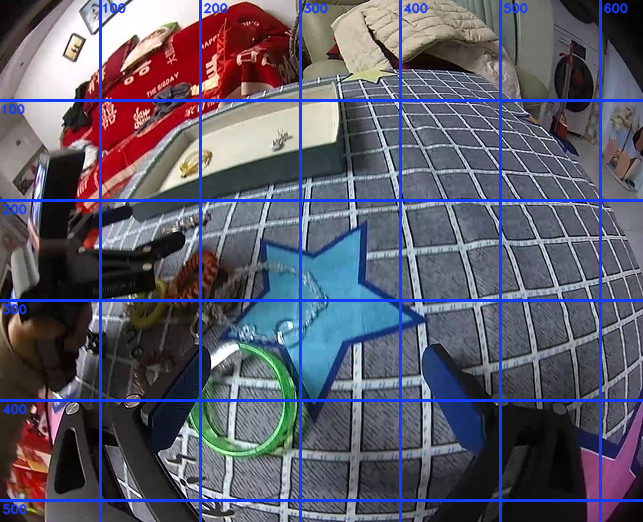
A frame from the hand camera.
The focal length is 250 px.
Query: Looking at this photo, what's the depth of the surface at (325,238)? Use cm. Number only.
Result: 19.1
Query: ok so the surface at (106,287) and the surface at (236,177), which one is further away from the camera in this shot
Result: surface at (236,177)
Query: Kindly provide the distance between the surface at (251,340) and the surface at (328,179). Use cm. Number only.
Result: 15.8
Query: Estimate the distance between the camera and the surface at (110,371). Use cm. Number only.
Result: 16.7
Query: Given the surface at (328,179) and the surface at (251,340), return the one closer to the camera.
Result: surface at (251,340)
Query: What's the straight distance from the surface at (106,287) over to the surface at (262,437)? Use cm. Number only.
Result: 14.4
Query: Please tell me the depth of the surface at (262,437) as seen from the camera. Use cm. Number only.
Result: 12.1
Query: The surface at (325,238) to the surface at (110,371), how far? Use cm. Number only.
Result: 25.2
